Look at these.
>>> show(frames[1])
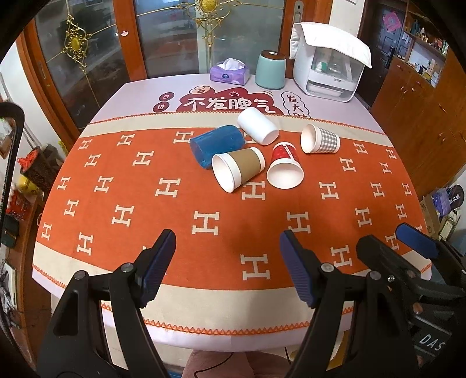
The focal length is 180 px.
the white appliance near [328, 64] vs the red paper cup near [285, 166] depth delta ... 15cm
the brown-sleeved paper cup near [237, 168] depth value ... 31cm
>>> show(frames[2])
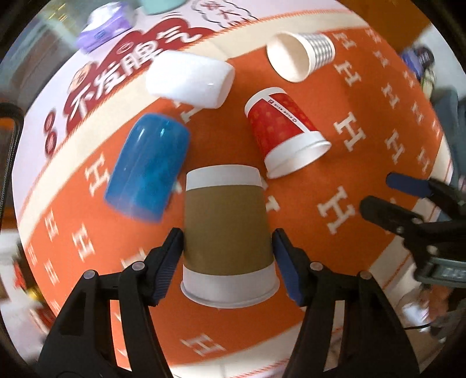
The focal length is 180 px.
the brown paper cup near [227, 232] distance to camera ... 10cm
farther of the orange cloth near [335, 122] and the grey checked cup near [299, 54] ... the orange cloth
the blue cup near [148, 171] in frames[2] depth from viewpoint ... 16cm
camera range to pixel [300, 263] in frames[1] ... 8cm
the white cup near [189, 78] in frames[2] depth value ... 17cm
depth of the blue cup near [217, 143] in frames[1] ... 36cm
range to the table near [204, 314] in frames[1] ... 23cm
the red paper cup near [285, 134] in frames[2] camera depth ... 15cm
